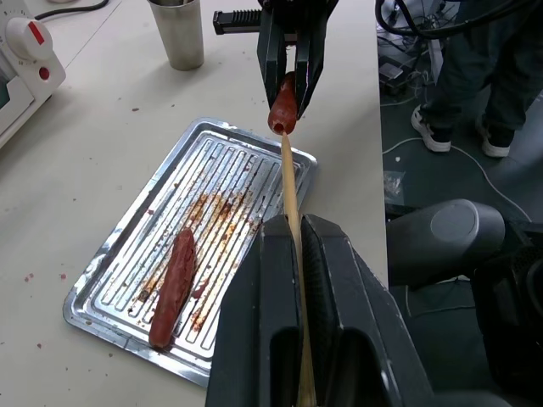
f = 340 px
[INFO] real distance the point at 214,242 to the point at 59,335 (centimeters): 14
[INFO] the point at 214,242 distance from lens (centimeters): 29
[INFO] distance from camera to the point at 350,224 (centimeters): 30
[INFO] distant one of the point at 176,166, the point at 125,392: point at 176,166
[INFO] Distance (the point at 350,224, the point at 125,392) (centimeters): 22
